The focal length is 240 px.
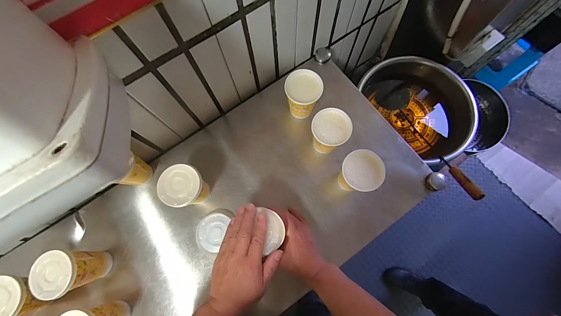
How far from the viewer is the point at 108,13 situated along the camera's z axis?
0.930 ft

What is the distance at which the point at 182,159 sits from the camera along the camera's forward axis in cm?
55.9

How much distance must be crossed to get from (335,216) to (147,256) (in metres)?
0.409

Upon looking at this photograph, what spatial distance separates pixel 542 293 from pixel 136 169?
1.754 m

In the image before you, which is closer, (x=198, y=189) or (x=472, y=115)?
(x=198, y=189)

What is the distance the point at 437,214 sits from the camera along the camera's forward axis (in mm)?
1216

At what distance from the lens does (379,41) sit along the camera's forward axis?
859mm

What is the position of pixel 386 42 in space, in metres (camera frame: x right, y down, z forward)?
(0.378, -0.413, 0.861)

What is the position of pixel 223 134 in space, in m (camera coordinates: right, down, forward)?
(-0.139, -0.057, 0.590)

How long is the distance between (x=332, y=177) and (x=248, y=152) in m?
0.205

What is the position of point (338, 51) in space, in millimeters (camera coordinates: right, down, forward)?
(176, -325, 734)

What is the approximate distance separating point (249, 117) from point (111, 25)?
0.341 metres

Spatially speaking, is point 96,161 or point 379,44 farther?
point 379,44

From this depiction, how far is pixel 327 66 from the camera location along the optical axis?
0.615 m

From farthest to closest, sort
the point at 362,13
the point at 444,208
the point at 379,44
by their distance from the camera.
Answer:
1. the point at 444,208
2. the point at 379,44
3. the point at 362,13

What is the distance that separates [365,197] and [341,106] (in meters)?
0.224

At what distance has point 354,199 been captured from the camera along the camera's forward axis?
0.533 metres

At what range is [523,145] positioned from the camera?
135.2cm

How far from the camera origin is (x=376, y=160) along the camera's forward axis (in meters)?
0.445

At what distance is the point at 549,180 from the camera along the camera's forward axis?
1.213 meters

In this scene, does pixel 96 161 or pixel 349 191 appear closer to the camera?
pixel 96 161

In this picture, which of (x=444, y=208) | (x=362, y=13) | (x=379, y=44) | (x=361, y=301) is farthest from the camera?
(x=444, y=208)
